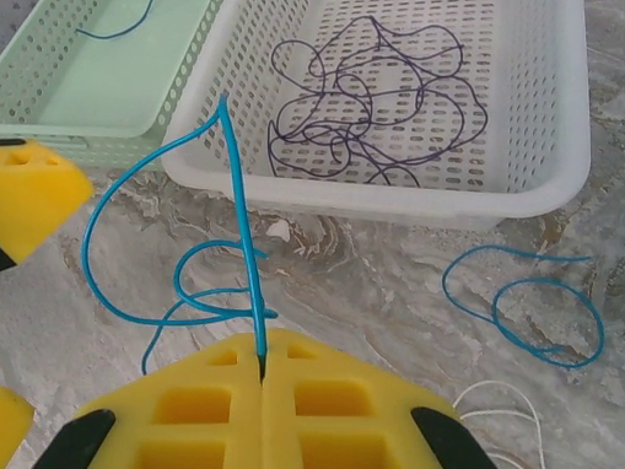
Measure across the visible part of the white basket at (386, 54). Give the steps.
Real size ≈ 26.3 cm
Endpoints: (200, 54), (585, 54)
Size in the image = 585 − 200 = 385 px
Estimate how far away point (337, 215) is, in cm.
38.2
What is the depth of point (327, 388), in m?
0.071
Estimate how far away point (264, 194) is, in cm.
29.8
